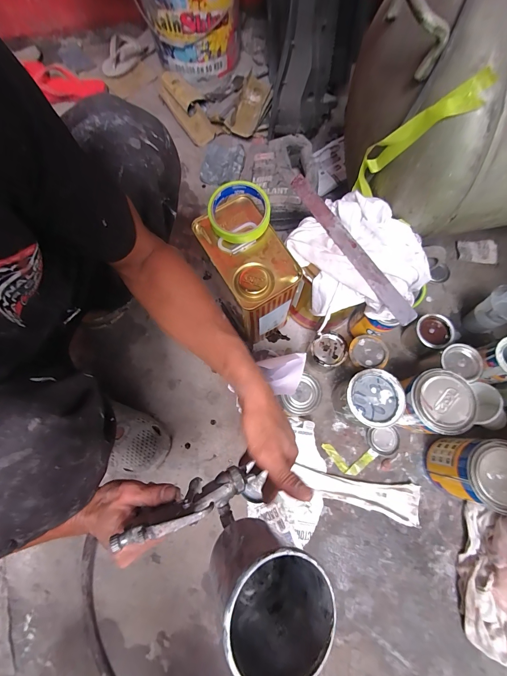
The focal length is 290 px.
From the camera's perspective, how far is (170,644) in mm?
496

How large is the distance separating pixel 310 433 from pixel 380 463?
5.89 inches

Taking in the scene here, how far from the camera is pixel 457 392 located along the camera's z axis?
480mm

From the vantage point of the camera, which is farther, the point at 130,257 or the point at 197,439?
the point at 197,439

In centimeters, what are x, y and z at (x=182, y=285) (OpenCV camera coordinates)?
(-8.1, -6.0, 32.8)

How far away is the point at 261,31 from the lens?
98.4 cm

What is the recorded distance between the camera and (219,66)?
35.42 inches

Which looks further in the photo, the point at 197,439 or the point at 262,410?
the point at 197,439

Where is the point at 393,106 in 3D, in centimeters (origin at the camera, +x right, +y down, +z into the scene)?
(18.9, -31.1, 38.6)

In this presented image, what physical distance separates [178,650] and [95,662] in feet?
0.460

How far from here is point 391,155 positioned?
1.295ft

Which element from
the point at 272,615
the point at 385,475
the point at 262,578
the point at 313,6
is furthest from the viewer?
the point at 313,6

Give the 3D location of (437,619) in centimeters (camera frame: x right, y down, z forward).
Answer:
(32.3, 49.5, 50.5)

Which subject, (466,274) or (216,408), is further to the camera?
(466,274)

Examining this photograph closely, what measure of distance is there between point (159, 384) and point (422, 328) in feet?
1.870

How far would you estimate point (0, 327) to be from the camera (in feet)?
0.752

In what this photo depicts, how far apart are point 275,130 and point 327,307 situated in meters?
0.591

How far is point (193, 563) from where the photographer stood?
0.530 m

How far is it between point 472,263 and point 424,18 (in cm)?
57.4

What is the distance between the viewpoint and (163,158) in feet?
1.079

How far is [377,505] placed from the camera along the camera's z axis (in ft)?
1.787

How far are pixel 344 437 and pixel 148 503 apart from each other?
40.8 cm

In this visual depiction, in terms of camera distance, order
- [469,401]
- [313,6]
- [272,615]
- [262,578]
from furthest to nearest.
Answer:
1. [313,6]
2. [469,401]
3. [262,578]
4. [272,615]
